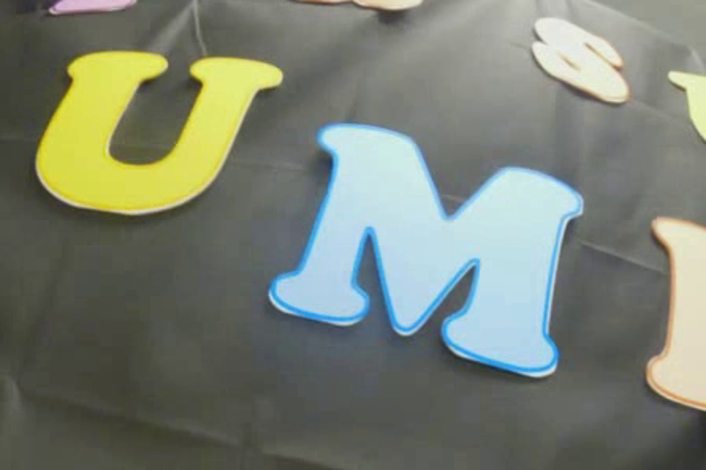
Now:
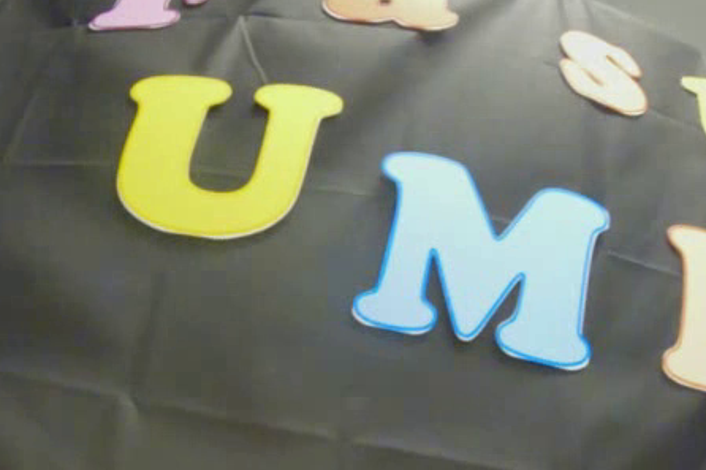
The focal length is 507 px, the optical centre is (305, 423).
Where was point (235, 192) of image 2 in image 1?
[153, 164]
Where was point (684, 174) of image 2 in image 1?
[670, 166]
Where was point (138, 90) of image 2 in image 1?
[76, 66]
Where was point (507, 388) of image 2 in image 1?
[454, 395]
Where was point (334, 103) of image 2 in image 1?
[273, 76]
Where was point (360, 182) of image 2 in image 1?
[294, 156]
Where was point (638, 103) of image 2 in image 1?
[619, 91]
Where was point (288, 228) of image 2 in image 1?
[209, 205]
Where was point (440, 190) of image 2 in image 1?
[383, 165]
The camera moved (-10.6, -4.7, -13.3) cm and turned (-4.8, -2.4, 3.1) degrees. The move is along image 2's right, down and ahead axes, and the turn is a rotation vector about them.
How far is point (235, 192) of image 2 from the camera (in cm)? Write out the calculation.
In image 1: (153, 164)
Lens distortion: too large to triangulate
Depth ≈ 73.6 cm
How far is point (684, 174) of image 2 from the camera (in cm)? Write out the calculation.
In image 1: (670, 166)
Lens distortion: too large to triangulate
Depth ≈ 70.7 cm
